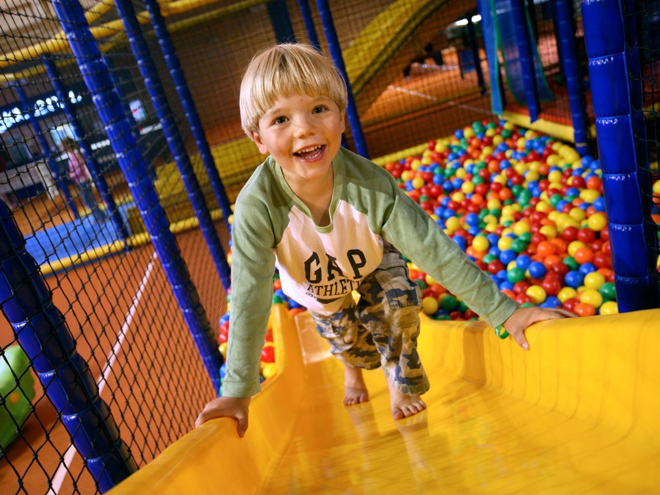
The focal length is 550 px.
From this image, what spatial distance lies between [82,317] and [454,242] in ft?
10.8

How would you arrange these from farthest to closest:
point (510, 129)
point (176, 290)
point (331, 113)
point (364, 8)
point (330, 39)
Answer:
point (364, 8) → point (510, 129) → point (330, 39) → point (176, 290) → point (331, 113)

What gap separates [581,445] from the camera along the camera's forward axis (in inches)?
33.9

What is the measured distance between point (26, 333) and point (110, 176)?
5320 mm

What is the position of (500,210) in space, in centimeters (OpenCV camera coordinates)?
(94, -20, 303)

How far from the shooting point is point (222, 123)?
8864mm

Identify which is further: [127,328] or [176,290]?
[127,328]

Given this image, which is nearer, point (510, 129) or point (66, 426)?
point (66, 426)

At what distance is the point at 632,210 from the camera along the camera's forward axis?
1.22 meters

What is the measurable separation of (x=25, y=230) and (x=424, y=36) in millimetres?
5077

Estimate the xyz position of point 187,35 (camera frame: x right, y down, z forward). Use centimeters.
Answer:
(-211, -314, 807)

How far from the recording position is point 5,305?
1090mm

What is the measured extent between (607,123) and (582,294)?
3.42 ft

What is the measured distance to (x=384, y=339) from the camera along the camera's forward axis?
1.39m

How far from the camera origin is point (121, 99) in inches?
79.6

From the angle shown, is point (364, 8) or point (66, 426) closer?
point (66, 426)

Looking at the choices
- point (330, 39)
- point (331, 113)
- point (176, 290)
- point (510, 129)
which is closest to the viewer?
point (331, 113)

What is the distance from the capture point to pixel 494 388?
50.6 inches

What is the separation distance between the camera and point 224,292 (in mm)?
3629

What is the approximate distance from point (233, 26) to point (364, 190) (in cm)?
757

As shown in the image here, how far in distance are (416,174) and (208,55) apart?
5.92 m

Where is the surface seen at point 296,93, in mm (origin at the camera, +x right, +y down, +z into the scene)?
(-64, -293, 1042)

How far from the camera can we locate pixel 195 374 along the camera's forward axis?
2437mm
